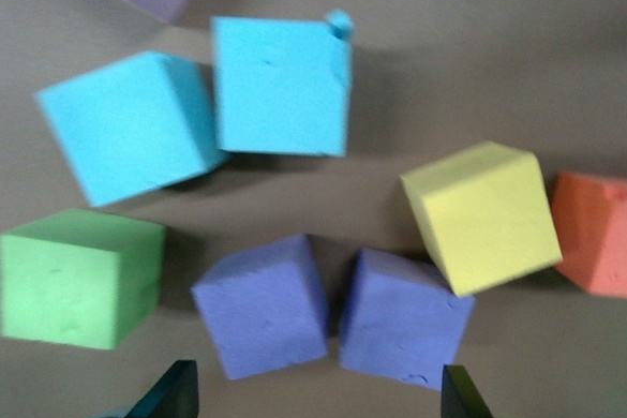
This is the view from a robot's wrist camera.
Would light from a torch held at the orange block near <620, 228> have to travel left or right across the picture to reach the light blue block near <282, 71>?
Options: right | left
left

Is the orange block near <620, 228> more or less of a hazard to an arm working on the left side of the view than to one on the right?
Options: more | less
less

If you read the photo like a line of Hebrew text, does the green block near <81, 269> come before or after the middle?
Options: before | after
after

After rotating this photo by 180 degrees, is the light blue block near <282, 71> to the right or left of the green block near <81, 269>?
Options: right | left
left

